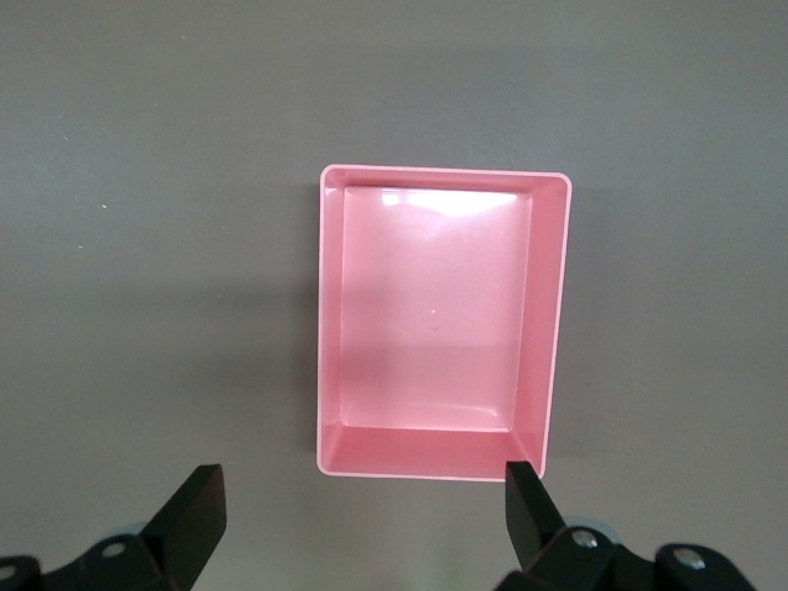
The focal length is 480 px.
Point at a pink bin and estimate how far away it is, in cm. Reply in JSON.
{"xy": [441, 261], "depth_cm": 56.4}
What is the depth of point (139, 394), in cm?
59.5
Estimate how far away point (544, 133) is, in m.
0.538
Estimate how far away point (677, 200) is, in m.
0.547
